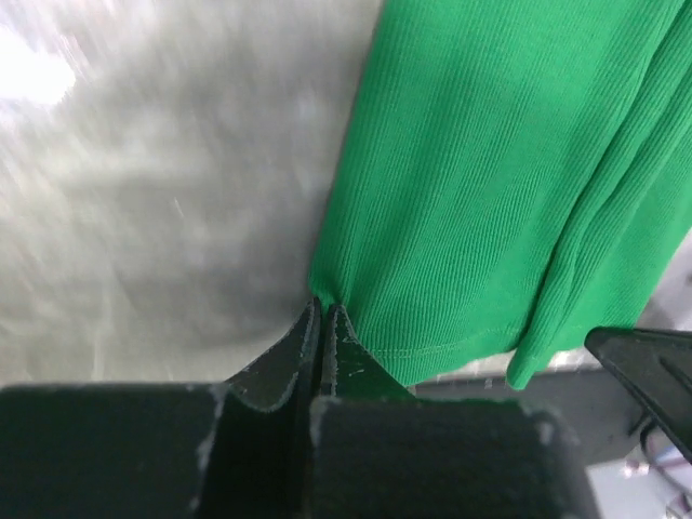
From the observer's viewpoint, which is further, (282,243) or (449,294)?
(449,294)

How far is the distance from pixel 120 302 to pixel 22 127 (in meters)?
0.056

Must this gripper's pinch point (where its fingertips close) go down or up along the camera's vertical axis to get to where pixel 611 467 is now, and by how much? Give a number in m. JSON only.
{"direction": "down", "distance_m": 0.182}

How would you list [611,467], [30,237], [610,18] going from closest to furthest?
[30,237], [610,18], [611,467]

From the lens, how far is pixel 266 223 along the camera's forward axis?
136 mm

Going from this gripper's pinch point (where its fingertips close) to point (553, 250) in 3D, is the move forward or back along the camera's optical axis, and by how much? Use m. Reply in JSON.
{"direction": "forward", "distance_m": 0.032}

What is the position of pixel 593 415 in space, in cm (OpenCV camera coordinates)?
(18.6, 11.5, 31.3)

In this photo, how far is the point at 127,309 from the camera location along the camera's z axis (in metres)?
0.135

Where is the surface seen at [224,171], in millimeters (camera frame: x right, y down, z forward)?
(-35, -26, 122)

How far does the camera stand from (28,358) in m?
0.133

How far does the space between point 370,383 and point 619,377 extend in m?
0.204

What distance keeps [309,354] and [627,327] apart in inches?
8.17

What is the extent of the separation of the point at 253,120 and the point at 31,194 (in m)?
0.060

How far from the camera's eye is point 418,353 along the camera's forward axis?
0.170m

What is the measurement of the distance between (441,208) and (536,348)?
100 millimetres

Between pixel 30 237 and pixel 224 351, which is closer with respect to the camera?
pixel 30 237

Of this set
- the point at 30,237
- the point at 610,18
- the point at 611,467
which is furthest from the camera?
the point at 611,467

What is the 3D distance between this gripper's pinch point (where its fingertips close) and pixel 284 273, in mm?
20

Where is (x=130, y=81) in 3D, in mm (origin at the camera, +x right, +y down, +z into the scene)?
(-52, -44, 102)

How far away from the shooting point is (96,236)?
4.69 inches

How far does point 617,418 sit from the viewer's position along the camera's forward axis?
33.5 cm

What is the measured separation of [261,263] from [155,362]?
0.054 m

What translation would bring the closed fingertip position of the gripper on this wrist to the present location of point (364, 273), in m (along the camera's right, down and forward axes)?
(0.013, -0.014, 0.001)

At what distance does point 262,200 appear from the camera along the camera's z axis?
131 mm

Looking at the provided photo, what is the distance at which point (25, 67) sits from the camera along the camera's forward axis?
9.3 cm

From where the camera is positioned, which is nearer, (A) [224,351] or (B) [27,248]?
(B) [27,248]

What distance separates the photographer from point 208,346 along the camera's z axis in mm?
155
